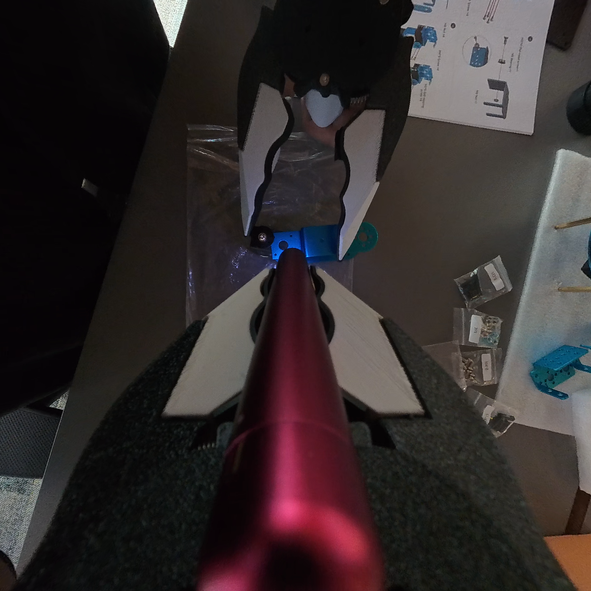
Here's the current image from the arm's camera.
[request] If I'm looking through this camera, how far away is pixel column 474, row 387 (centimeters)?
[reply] 28.2
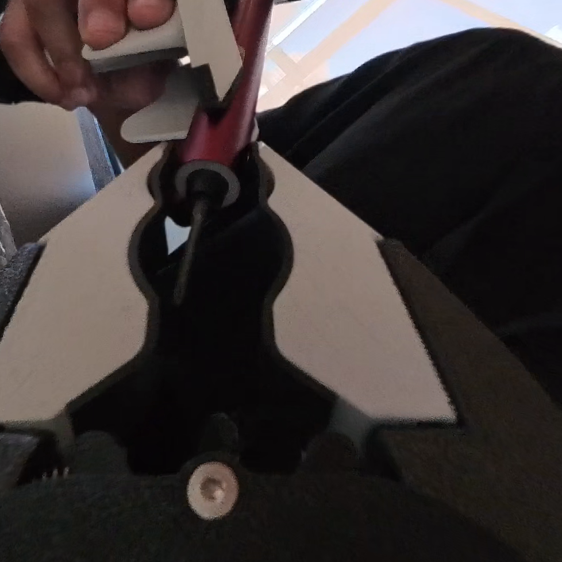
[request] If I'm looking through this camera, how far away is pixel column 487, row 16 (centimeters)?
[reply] 188.7
